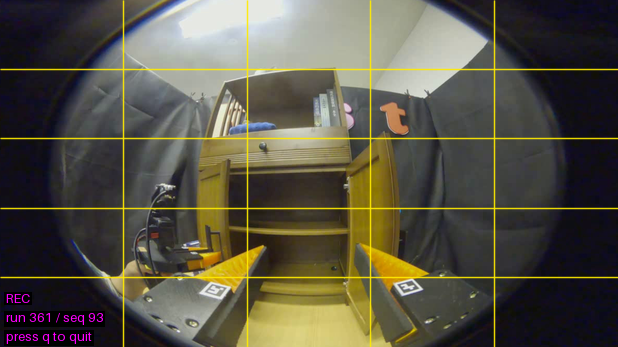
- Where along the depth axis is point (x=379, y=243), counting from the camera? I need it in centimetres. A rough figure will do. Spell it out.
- twenty-four centimetres
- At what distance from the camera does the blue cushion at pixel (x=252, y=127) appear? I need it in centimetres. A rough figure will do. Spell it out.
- sixty-one centimetres
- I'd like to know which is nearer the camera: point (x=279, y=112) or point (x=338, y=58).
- point (x=279, y=112)
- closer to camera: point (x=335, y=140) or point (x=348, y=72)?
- point (x=335, y=140)
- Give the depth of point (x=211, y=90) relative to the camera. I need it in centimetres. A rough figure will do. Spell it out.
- two hundred twenty-seven centimetres
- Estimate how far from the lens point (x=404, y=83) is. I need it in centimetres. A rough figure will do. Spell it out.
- one hundred fifty-seven centimetres
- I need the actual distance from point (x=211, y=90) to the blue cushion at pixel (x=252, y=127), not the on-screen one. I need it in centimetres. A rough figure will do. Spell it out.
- two hundred seventy-one centimetres
